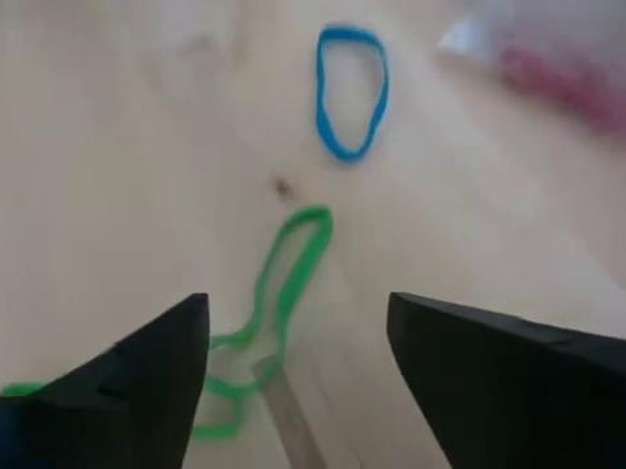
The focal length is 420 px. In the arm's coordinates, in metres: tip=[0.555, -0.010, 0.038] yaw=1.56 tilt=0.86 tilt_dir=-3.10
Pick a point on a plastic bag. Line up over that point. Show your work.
Plastic bag: at (582, 51)
Going straight down, the gripper lands at: (296, 345)
Gap right in the image ~ 0.141 m
Gap up in the image ~ 0.139 m
Image right, in the arm's axes = (cos(yaw), sin(yaw)) = (cos(1.56), sin(1.56)) = (0.011, 1.000)
Image up, in the arm's axes = (-sin(yaw), cos(yaw)) = (-1.000, 0.011)
Move = gap right * image right + gap up * image up = 0.141 * (0.011, 1.000) + 0.139 * (-1.000, 0.011) = (-0.137, 0.143) m
New position = tip + move = (0.555, -0.010) + (-0.137, 0.143) = (0.418, 0.133) m
Length of the move = sqrt((-0.137)**2 + 0.143**2) = 0.198 m
Already lined up (within 0.02 m)? 0.198 >= 0.02, so no
